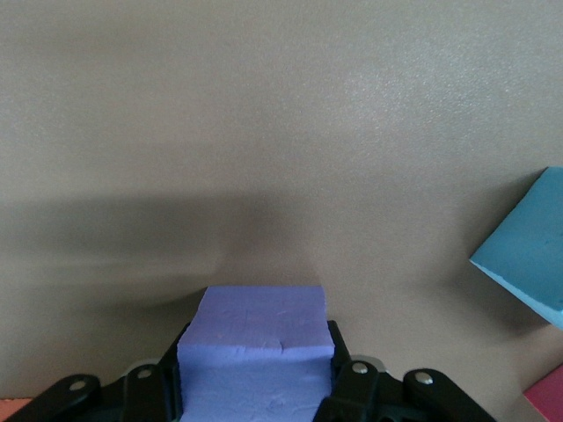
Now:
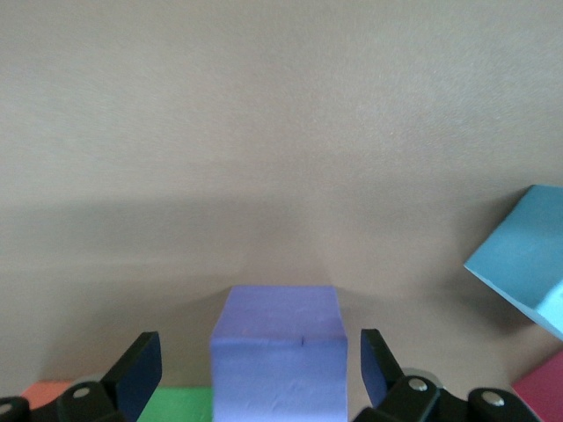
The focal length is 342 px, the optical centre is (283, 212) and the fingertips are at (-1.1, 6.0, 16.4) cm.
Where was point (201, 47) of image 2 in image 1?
[165, 12]
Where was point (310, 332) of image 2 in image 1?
[291, 338]
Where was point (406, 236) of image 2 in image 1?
[404, 228]
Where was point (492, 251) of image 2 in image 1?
[501, 242]
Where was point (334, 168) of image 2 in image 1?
[321, 151]
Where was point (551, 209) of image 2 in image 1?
out of view
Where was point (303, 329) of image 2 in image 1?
[284, 334]
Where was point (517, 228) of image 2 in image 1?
[530, 216]
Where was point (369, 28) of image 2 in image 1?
out of view
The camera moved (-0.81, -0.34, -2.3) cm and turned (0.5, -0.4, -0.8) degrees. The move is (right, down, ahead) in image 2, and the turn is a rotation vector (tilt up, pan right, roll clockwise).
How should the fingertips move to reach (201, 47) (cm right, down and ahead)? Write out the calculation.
Match in image 1: (165, 12)
Lens distortion: small
With the camera's turn undone = (165, 12) rotated by (-0.5, 0.4, 0.8) degrees = (171, 15)
Shift in y = 15 - 47 = -32 px
Pixels from centre = 15 - 212 = -197 px
Depth = (focal length * move down - pixels from centre * move ahead) / shift = (342 * (-0.34) - (-197) * (-2.3)) / (-32) = (-116.28 - 453.1) / (-32) = -569.38 / (-32) = 17.8 cm
Right of the camera = (x - centre x) * depth / focal length = (201 - 283) * 17.8 / 342 = -4.3 cm
Down from the camera = (y - centre y) * depth / focal length = (47 - 212) * 17.8 / 342 = -8.6 cm
From the fingertips = (right, down, depth) - fingertips = (-4.3, -8.6, 17.8) - (-1.1, 6.0, 16.4) = (-3.2, -14.6, 1.4) cm
Would closing now pinch that exact spot? no
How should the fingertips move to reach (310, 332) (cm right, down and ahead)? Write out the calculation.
Match in image 1: (291, 338)
Lens distortion: small
With the camera's turn undone = (291, 338) rotated by (-0.5, 0.4, 0.8) degrees = (292, 342)
Shift in x = 292 - 310 = -18 px
Pixels from centre = 292 - 283 = 9 px
Depth = (focal length * move right - pixels from centre * move ahead) / shift = (342 * (-0.81) - 9 * (-2.3)) / (-18) = (-277.02 - (-20.7)) / (-18) = -256.32 / (-18) = 14.2 cm
Right of the camera = (x - centre x) * depth / focal length = (310 - 283) * 14.2 / 342 = 1.1 cm
Down from the camera = (y - centre y) * depth / focal length = (332 - 212) * 14.2 / 342 = 5.0 cm
From the fingertips = (right, down, depth) - fingertips = (1.1, 5.0, 14.2) - (-1.1, 6.0, 16.4) = (2.2, -1.0, -2.2) cm
Would closing now pinch that exact spot? maybe
